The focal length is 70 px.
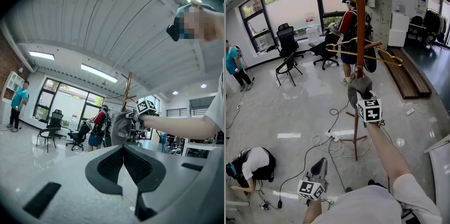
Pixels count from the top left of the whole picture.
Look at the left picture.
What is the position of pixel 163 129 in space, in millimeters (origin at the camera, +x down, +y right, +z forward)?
(80, 227, 235)

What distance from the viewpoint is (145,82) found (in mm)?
2222

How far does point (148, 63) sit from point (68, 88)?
3.926 meters

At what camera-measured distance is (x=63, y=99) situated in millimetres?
3207

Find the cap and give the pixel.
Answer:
(119, 127)

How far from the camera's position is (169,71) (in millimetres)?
1364

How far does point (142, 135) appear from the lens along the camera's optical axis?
15.026 ft

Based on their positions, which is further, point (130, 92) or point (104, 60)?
point (130, 92)

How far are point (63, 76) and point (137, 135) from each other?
5686 mm

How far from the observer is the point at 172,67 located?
3.867 ft

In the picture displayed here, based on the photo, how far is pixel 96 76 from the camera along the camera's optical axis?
2695 mm

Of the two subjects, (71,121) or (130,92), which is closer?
(71,121)

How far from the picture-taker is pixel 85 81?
326.1 cm

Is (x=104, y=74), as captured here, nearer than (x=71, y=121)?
Yes

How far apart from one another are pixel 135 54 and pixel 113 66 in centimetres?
67.2

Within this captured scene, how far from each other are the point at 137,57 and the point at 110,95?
100.79 inches

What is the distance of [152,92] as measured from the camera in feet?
7.695

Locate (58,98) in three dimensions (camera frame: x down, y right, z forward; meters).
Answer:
(-0.711, -2.891, 3.102)
